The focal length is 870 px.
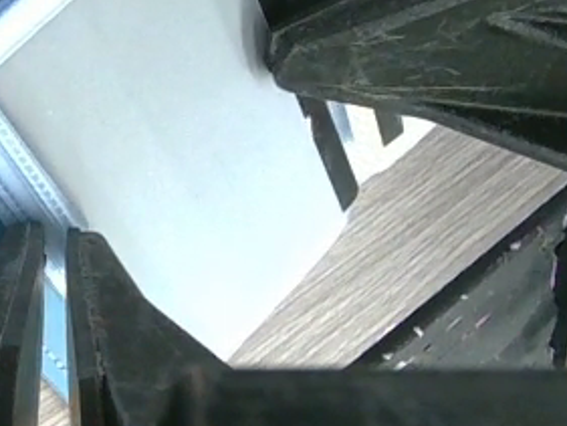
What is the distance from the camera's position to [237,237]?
0.18 meters

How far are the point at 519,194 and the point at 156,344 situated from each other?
22.6cm

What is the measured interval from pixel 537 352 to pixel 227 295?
0.21 m

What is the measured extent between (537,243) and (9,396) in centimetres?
26.2

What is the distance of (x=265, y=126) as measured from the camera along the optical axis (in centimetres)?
17.5

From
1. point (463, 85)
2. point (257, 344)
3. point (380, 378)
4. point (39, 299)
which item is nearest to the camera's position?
point (380, 378)

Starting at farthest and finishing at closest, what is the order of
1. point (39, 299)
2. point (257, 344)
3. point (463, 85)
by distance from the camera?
point (257, 344) → point (463, 85) → point (39, 299)

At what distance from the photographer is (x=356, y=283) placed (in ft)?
0.81

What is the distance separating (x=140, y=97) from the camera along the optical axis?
148mm

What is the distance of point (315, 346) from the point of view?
243 mm

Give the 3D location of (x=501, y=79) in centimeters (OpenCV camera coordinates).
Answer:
(3.6, -2.3, 15.9)

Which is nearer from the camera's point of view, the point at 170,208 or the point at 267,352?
the point at 170,208

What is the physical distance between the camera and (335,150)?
0.644 feet

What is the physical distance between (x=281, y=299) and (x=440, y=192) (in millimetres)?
79

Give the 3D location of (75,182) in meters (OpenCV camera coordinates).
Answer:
(-0.035, -0.005, 0.144)

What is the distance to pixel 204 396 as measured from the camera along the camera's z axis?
3.9cm

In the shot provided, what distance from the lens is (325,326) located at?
242mm

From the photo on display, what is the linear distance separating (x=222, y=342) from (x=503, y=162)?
0.13 meters

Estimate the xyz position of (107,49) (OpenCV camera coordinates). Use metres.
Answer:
(-0.028, -0.027, 0.140)

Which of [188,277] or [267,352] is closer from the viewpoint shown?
[188,277]

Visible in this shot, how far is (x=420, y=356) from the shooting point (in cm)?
29.2

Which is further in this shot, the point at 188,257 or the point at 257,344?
the point at 257,344

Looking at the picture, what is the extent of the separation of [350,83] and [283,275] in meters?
0.05
